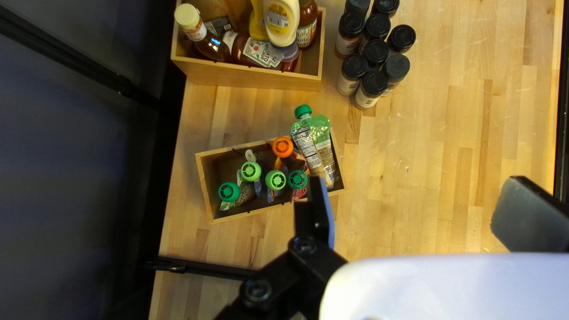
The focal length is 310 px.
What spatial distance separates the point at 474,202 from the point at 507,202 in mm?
549

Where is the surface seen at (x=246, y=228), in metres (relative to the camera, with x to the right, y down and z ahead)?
(-0.074, 0.123, 0.639)

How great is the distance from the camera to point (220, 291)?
2.067 feet

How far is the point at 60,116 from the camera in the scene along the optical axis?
1.888 ft

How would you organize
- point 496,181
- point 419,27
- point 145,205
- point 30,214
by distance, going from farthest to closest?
point 145,205 > point 419,27 > point 496,181 > point 30,214

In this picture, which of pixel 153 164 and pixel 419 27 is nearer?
pixel 419 27

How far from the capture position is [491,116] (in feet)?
2.06

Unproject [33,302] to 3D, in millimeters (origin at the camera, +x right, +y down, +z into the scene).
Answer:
(-450, 241, 562)

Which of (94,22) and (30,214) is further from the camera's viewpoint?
(94,22)

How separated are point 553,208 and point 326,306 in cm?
10.5

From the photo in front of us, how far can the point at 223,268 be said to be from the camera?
630 millimetres

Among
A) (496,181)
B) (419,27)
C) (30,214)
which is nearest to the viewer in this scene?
(30,214)

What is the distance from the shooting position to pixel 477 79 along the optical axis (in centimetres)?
63.8

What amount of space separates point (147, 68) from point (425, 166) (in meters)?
0.72

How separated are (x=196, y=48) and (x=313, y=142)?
0.869 ft

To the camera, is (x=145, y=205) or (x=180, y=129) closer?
(x=180, y=129)

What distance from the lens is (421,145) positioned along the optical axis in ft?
2.08

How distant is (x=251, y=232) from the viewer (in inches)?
25.10

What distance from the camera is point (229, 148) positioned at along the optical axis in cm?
58.9

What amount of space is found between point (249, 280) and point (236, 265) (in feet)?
1.85

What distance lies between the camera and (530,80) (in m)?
0.63

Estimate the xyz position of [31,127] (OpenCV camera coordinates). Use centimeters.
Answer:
(-41.9, -6.9, 52.1)

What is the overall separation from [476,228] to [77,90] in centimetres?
82.2
